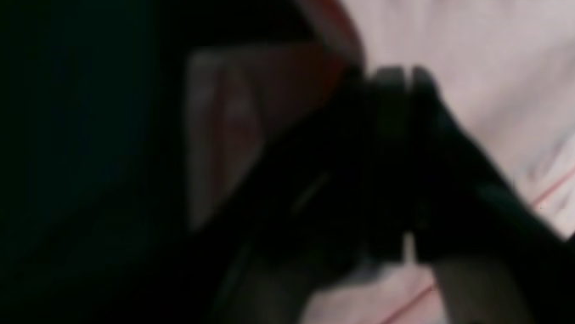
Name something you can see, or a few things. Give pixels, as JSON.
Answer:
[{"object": "cloth", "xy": [468, 38]}]

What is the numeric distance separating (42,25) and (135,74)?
0.79 inches

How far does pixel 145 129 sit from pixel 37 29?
0.099ft

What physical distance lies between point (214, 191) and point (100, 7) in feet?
0.165

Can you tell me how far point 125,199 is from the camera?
121 mm

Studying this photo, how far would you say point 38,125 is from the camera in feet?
0.345

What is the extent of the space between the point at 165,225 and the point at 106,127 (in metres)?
0.031

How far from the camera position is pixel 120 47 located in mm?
109

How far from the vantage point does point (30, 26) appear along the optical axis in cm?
9.8

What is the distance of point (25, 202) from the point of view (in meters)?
0.108

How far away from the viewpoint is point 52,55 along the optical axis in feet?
0.335

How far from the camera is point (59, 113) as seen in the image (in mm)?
107

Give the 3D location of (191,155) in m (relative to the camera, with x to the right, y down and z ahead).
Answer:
(-0.023, -0.002, 0.127)

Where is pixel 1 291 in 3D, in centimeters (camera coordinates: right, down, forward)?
(-5.8, 2.7, 11.1)

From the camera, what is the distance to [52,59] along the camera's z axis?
0.336ft
